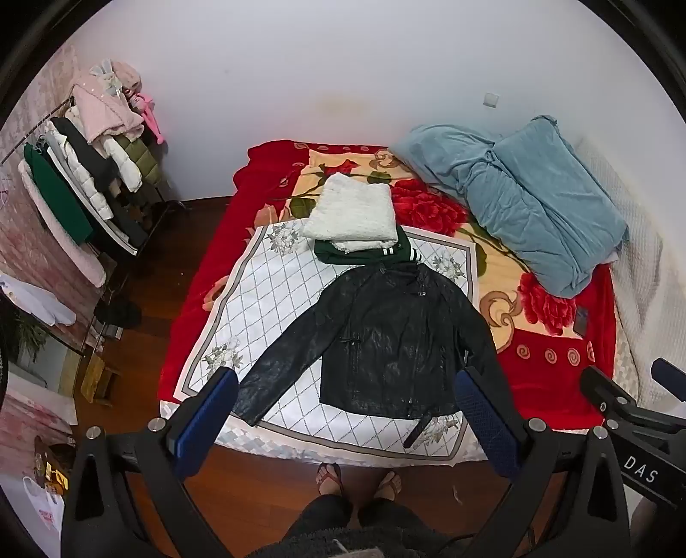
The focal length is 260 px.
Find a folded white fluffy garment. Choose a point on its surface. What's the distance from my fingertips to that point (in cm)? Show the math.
Where the fingertips would meet: at (344, 357), depth: about 13.1 cm
Folded white fluffy garment: at (352, 215), depth: about 99.7 cm
Ahead = object depth - fingertip depth = 99.7 - 13.1 = 86.6 cm
Right of the fingertips: about 3.1 cm
Down from the fingertips: about -32.6 cm
Straight-line distance = sqrt(ahead^2 + right^2 + down^2) = sqrt(86.6^2 + 3.1^2 + (-32.6)^2) = 92.6 cm
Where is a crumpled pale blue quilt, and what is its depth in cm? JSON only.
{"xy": [536, 202], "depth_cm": 96.9}
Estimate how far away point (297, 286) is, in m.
1.04
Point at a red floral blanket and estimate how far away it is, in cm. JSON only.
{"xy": [553, 365], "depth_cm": 78.8}
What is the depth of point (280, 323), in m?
0.95
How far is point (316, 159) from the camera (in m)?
1.54
